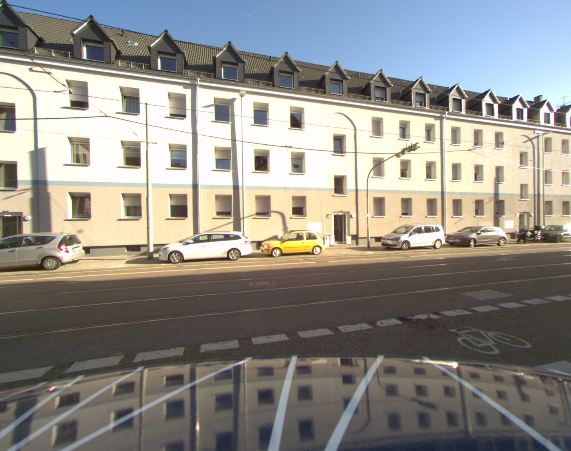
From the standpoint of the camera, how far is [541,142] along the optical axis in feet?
78.5

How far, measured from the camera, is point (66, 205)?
14468 millimetres

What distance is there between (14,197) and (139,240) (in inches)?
246

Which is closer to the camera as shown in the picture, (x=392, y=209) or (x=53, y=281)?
(x=53, y=281)

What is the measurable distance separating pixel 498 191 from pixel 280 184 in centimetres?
2025

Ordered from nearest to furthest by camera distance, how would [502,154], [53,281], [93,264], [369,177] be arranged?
[53,281], [93,264], [369,177], [502,154]

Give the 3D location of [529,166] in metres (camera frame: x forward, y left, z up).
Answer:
(23.54, -23.30, 5.55)

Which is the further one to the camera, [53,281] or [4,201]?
[4,201]

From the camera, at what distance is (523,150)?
23.8 metres

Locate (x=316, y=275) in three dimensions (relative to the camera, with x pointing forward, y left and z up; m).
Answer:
(8.55, -1.05, -1.69)

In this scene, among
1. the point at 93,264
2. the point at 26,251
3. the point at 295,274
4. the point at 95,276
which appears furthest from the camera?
the point at 93,264

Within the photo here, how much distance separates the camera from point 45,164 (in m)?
14.2

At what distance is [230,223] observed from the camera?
54.3 feet

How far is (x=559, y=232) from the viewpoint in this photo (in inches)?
768

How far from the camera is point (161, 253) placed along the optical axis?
12.7m

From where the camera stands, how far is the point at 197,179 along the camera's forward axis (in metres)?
16.1

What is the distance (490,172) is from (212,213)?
23971 millimetres

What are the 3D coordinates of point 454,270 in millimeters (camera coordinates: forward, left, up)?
(8537, -5809, -1562)

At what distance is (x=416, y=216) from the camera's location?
20.2 metres

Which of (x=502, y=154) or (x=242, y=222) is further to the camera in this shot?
(x=502, y=154)

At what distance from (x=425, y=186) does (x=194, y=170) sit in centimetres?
1763

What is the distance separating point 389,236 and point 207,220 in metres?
11.6

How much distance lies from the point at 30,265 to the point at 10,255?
31.5 inches
